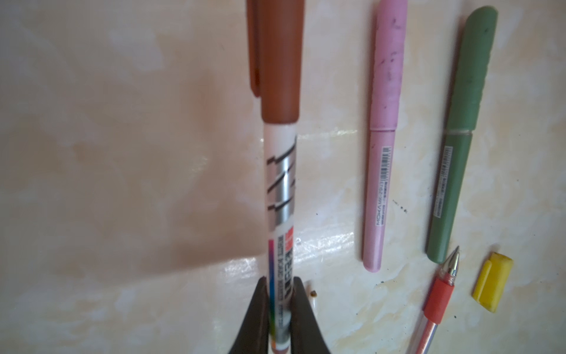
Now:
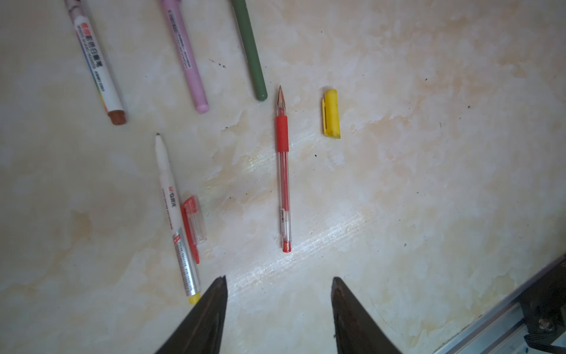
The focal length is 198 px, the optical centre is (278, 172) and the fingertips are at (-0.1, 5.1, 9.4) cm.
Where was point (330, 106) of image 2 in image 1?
[498, 276]
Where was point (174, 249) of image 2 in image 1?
out of view
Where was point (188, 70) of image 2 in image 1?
[377, 227]
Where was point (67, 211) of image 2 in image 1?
out of view
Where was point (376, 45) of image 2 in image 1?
[560, 203]
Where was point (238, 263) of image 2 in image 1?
out of view
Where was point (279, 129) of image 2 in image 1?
[439, 298]
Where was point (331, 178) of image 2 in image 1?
[459, 339]
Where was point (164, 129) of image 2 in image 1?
[318, 279]
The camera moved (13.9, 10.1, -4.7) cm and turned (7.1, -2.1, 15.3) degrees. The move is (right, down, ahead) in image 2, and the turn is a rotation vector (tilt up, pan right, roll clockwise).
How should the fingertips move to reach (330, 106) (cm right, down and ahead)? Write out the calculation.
Same point in image 1: (498, 276)
Lens distortion: small
Corrected for the turn = (498, 276) rotated by (-7.1, 2.1, -15.3) degrees = (554, 243)
Parallax in x = 554 − 330 = 224 px
Pixels from centre = 554 − 278 = 276 px
Depth = (focal length × move right − pixels from centre × move ahead) / parallax = (198 × 13.9 − 276 × (-4.7)) / 224 = (2752.2 − (-1297.2)) / 224 = 4049.4 / 224 = 18.1 cm
Right of the camera ≈ 4.7 cm
Down from the camera ≈ -5.7 cm
Offset = (right, down, depth) − fingertips = (4.7, -5.7, 18.1) − (-0.1, 5.1, 9.4) = (4.8, -10.8, 8.7) cm
Between the fingers? no
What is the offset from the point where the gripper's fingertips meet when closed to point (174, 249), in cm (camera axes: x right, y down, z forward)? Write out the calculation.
Same point in image 1: out of view, so can't triangulate
Estimated depth ≈ 16.5 cm
Right of the camera ≈ -8.6 cm
Down from the camera ≈ 6.0 cm
Offset = (right, down, depth) − fingertips = (-8.6, 6.0, 16.5) − (-0.1, 5.1, 9.4) = (-8.5, 0.9, 7.1) cm
Between the fingers? no
